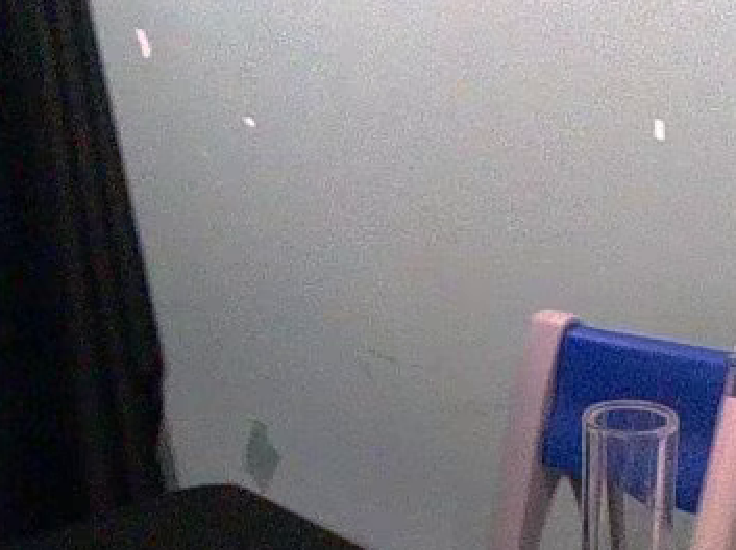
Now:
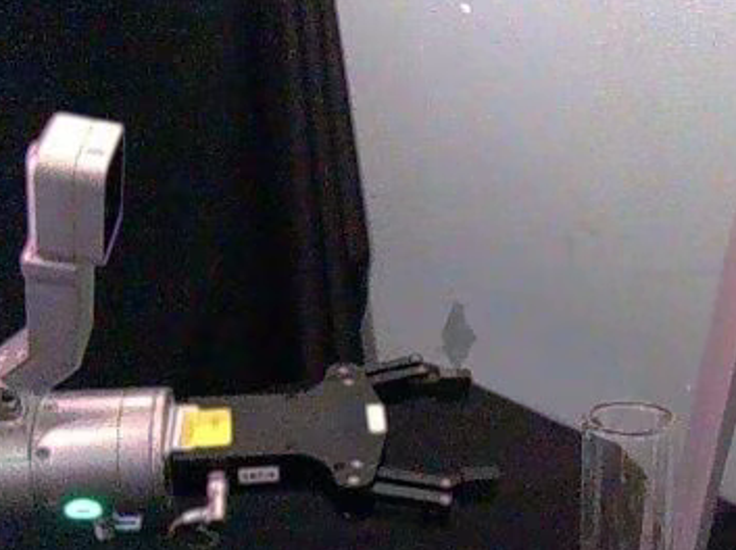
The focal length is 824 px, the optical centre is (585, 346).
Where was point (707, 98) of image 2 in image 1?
[496, 234]
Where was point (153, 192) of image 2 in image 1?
out of view
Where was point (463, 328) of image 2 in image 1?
[267, 447]
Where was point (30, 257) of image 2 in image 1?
out of view
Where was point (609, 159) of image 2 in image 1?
[404, 286]
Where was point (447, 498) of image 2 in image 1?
out of view
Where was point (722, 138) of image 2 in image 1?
[512, 274]
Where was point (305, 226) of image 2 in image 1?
[84, 341]
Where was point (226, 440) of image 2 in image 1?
out of view
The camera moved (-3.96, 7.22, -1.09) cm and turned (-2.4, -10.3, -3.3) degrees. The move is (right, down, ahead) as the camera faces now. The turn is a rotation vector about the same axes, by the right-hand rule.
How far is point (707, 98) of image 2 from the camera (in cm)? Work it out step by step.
In image 1: (496, 234)
Lens distortion: small
Corrected for the turn = (496, 234) rotated by (2.4, 10.3, 3.3) degrees = (652, 198)
Disparity in y = 198 - 98 = 100 px
Pixels from centre = 198 - 346 = -148 px
Depth = (focal length × move down - pixels from centre × move ahead) / disparity = (824 × 7.22 - (-148) × (-1.09)) / 100 = (5949.28 - 161.32) / 100 = 5787.96 / 100 = 57.9 cm
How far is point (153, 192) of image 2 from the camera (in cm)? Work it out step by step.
In image 1: out of view, so can't triangulate
Estimated depth ≈ 88.0 cm
